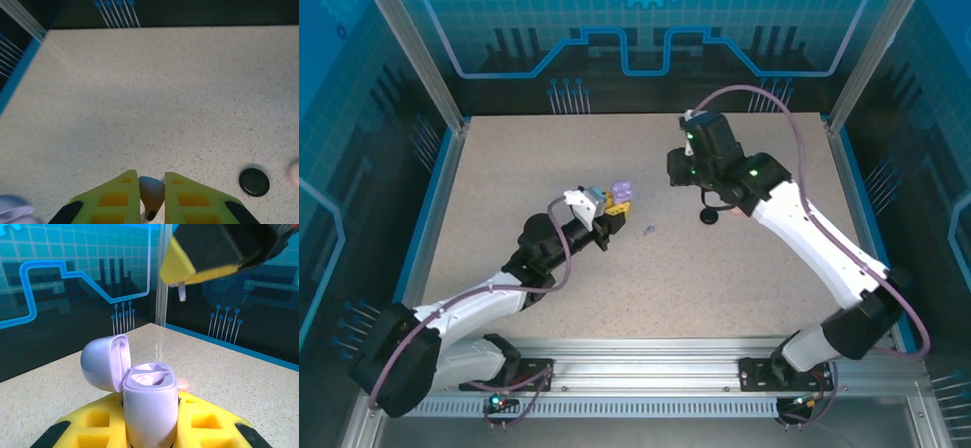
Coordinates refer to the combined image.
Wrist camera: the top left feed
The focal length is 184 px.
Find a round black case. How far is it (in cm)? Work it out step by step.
Position in the image: (254, 182)
Endpoints: (245, 191), (263, 172)
Span in the image = √((263 − 245)² + (191 − 172)²) = 26 px
Physical span ≈ 4.7 cm
Distance = focal length × physical span ÷ span in the image = 184 × 4.7 ÷ 26 = 33.3 cm
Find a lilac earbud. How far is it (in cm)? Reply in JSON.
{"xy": [151, 192], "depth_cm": 8.8}
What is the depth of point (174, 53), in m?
0.499
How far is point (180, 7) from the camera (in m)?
0.482
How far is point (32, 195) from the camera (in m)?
0.435
